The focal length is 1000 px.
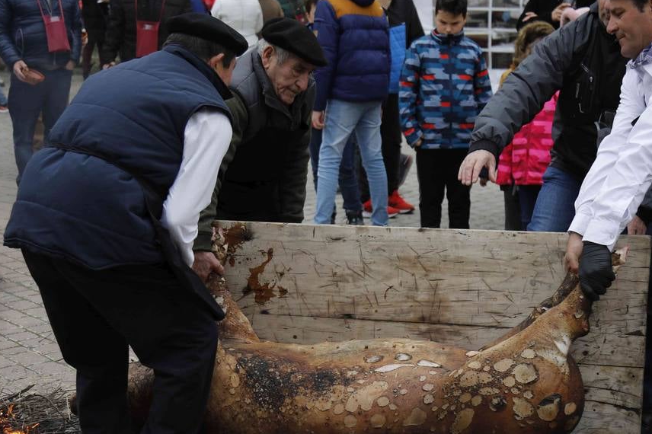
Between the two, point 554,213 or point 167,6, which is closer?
point 554,213

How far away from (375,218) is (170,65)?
178 inches

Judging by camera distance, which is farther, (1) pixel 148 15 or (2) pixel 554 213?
(1) pixel 148 15

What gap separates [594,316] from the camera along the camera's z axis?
3.86 m

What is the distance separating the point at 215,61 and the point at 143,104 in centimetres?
43

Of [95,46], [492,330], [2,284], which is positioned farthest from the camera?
[95,46]

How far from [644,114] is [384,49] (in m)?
4.49

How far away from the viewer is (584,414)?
3.92m

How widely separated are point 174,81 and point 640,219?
225cm

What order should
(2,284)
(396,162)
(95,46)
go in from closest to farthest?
(2,284), (396,162), (95,46)

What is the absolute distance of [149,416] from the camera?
11.7ft

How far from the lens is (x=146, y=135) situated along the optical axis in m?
3.33

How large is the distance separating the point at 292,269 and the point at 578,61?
1666mm

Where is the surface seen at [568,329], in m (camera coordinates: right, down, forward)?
(0.90, 0.41, 3.65)

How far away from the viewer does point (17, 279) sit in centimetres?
691

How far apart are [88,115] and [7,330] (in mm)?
2818

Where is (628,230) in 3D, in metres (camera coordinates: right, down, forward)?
(1.38, 0.06, 4.50)

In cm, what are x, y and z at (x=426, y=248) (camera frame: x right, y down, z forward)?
(43, 13, 422)

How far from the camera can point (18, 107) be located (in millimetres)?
9783

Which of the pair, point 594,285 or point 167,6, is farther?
point 167,6

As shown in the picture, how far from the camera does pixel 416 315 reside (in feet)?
14.0

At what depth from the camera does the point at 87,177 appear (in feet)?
10.8

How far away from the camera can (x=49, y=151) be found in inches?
135
